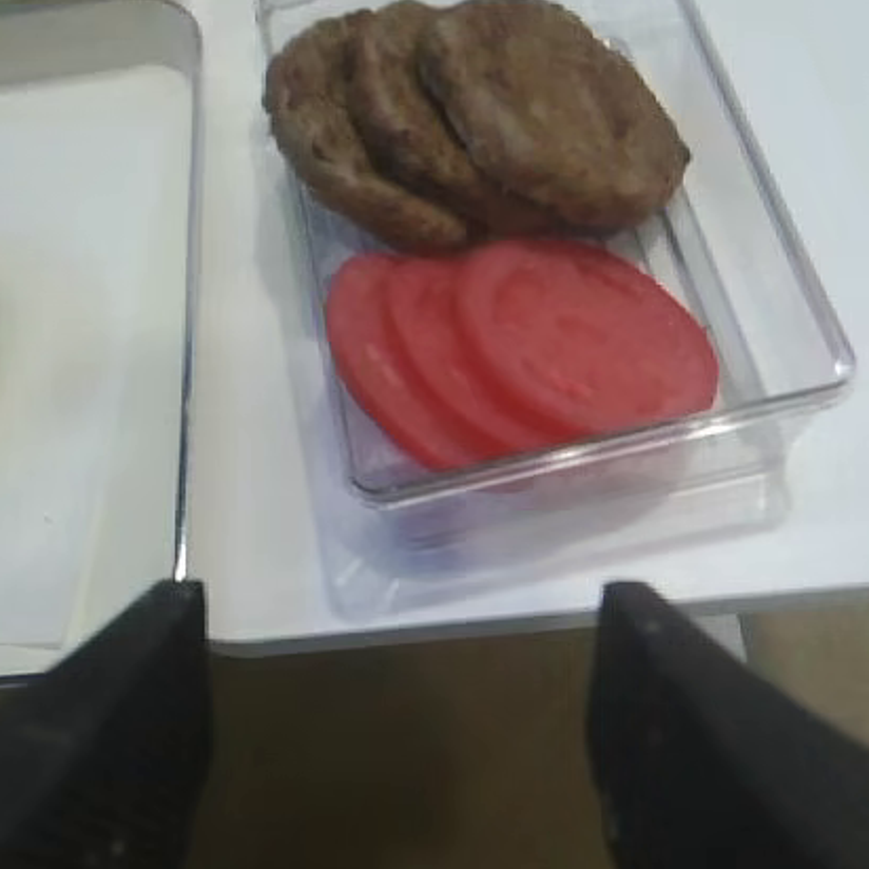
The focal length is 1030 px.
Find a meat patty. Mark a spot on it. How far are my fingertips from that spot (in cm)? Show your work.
Where the fingertips would meet: at (400, 655), depth ≈ 12.2 cm
Meat patty: at (551, 108), depth ≈ 31.2 cm
Forward = object depth - fingertip depth = 31.2 - 12.2 = 19.0 cm
Right of the fingertips ≈ 4.5 cm
Down from the fingertips ≈ -12.7 cm
Straight-line distance = sqrt(forward^2 + right^2 + down^2) = sqrt(19.0^2 + 4.5^2 + (-12.7)^2) = 23.3 cm
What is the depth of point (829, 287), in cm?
32.7
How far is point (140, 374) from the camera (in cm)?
34.5
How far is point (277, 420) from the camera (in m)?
0.333
